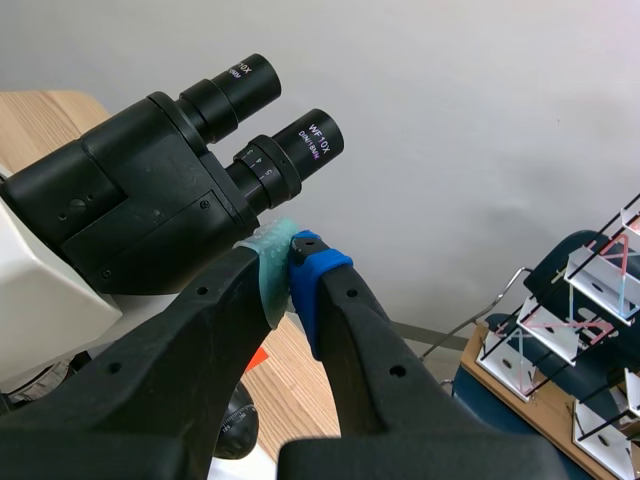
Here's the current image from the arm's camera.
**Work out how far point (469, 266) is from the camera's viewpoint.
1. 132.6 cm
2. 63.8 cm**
1. 132.6 cm

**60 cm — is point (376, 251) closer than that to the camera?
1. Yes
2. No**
2. No

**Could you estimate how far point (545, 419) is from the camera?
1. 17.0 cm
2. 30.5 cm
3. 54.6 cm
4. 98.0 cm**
4. 98.0 cm

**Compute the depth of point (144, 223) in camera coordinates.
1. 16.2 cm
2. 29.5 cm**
1. 16.2 cm

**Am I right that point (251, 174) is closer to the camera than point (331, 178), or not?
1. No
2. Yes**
2. Yes

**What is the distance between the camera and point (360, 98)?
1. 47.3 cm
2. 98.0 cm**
2. 98.0 cm

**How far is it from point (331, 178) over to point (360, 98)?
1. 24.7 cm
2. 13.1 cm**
1. 24.7 cm

